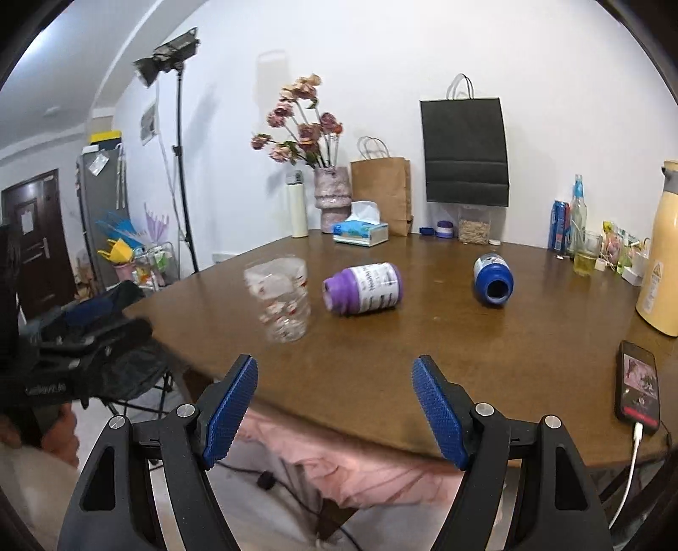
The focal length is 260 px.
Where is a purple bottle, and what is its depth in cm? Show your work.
Location: (359, 289)
Opposite edges: (358, 266), (366, 311)
Size in the image = √((366 - 358)² + (311 - 266)²) = 46 px
Physical size ≈ 6.0 cm
Depth = focal length × physical size / size in the image = 260 × 6.0 / 46 = 33.9 cm
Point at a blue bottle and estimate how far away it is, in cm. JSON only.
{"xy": [493, 276], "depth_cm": 32.2}
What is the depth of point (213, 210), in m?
1.344
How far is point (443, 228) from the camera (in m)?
0.782
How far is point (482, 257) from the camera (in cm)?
38.3
